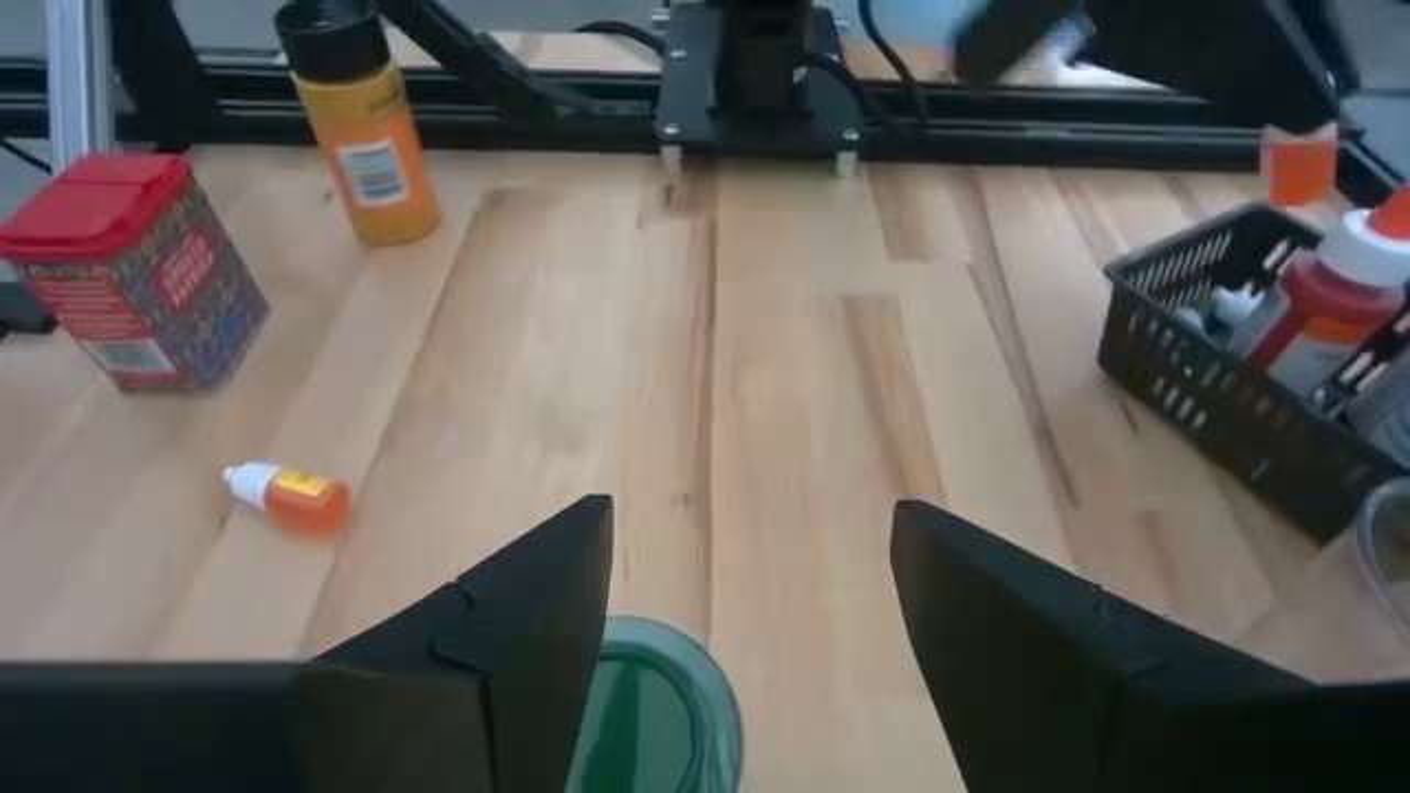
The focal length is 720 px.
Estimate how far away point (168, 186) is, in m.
0.280
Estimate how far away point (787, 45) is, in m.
0.407
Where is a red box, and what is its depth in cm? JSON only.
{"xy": [115, 243], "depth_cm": 25.8}
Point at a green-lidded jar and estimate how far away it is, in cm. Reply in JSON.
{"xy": [664, 730], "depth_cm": 12.2}
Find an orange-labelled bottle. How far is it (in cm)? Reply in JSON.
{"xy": [305, 498], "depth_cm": 25.7}
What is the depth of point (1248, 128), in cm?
45.0
